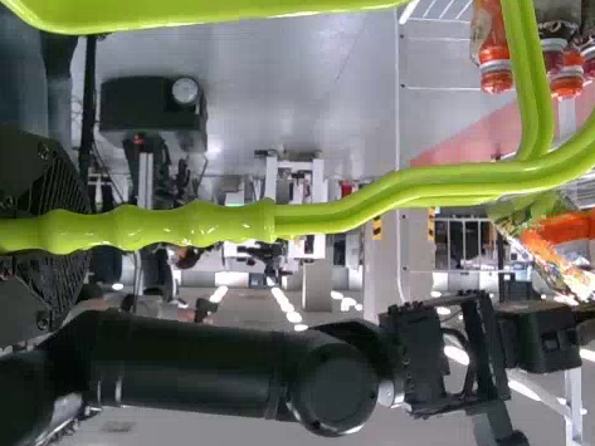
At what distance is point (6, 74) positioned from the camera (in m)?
1.022

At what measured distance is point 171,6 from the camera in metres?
0.343

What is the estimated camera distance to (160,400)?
376 mm

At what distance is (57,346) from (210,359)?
123 millimetres

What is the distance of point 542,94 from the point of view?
8.01 inches

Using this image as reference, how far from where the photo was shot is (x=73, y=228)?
0.506 ft

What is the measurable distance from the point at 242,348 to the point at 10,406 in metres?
0.173

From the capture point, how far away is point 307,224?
0.187 m

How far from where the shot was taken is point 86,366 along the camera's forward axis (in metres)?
0.366

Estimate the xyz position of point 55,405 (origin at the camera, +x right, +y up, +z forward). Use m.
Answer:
(-0.180, -0.136, 0.350)

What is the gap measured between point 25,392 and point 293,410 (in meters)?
0.200

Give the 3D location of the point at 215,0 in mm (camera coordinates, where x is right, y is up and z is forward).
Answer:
(-57, 155, 344)

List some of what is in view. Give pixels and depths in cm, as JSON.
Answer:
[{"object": "basket handle", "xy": [195, 225], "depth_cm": 16.2}]

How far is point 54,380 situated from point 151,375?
7.2 cm

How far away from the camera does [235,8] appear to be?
0.344 meters
